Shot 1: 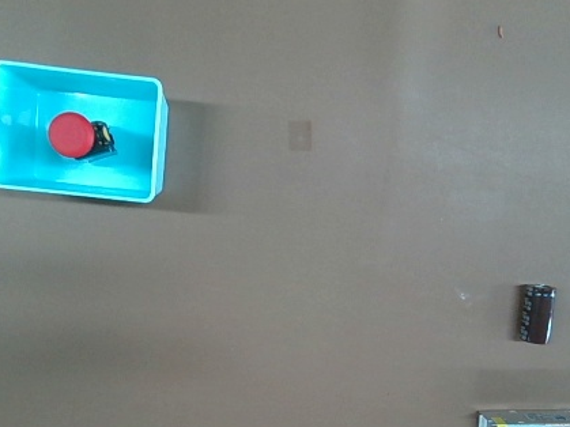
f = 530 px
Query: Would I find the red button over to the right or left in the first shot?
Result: Left.
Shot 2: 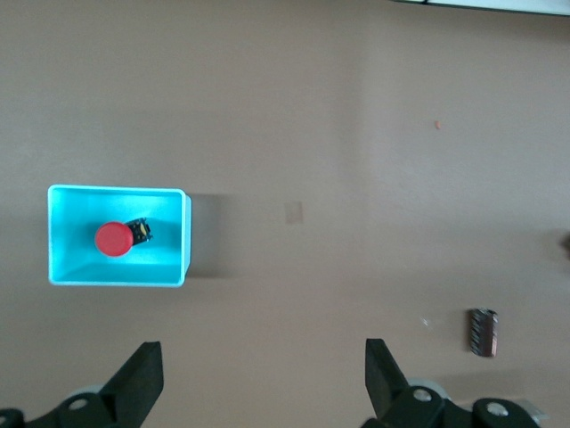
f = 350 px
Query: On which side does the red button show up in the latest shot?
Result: Left.
